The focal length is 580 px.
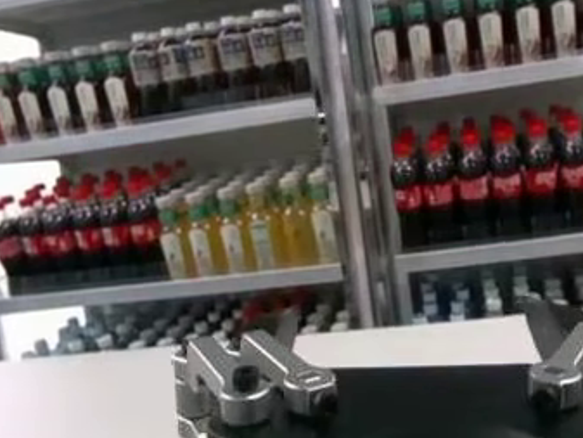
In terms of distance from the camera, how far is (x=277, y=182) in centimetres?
137.1

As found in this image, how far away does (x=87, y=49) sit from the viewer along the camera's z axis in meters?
1.403

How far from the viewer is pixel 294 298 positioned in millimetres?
1451

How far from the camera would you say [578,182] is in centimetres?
107.9

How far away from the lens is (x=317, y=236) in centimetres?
127.1

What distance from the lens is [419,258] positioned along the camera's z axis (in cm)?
118.5

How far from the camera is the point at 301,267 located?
4.199 feet

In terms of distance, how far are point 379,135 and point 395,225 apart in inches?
7.69

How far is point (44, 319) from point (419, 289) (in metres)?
1.521

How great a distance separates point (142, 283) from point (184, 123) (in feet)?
1.260

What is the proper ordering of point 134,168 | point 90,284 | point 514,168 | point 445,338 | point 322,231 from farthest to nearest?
point 134,168 → point 90,284 → point 322,231 → point 514,168 → point 445,338

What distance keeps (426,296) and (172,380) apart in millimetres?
765

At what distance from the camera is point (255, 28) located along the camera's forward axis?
1271mm

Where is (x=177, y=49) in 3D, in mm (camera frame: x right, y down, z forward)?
(-245, -375, 1317)

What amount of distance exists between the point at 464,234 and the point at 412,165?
0.611ft

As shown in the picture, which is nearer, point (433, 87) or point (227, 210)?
point (433, 87)

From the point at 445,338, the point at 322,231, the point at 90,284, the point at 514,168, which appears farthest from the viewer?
the point at 90,284

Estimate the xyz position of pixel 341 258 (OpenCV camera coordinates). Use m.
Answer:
(0.105, 0.080, 1.176)

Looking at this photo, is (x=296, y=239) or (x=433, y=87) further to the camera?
(x=296, y=239)

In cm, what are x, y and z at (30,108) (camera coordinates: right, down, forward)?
(-59.4, -26.0, 145.4)

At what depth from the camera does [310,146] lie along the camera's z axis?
1558 mm

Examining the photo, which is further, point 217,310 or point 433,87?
point 217,310

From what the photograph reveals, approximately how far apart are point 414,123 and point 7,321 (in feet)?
5.801
